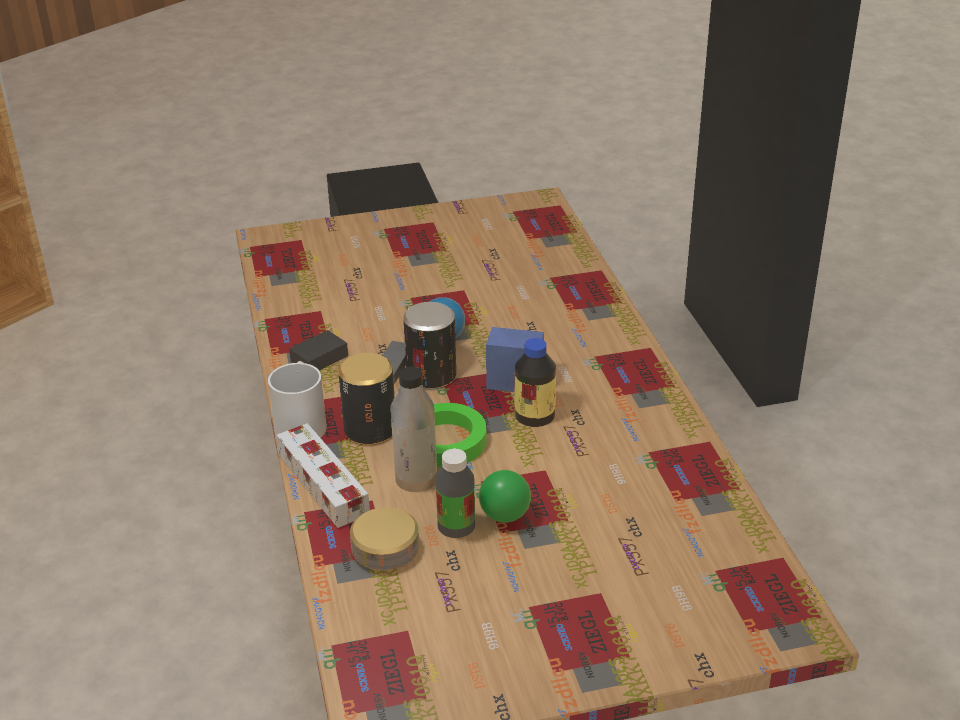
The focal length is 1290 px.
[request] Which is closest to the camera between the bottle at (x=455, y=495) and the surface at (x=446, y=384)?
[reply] The bottle at (x=455, y=495), I think.
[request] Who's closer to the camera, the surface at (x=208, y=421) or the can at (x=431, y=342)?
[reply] The can at (x=431, y=342) is closer.
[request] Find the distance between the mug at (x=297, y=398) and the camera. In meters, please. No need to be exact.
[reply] 1.7 m or so.
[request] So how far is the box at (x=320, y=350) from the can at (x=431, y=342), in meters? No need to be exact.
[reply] Around 0.2 m.
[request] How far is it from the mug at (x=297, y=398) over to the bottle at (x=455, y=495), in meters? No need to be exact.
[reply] Best guess: 0.3 m.
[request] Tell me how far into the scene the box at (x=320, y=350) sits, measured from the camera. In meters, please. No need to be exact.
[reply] 1.9 m from the camera.
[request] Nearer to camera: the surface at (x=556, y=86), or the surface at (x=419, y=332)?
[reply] It's the surface at (x=419, y=332).
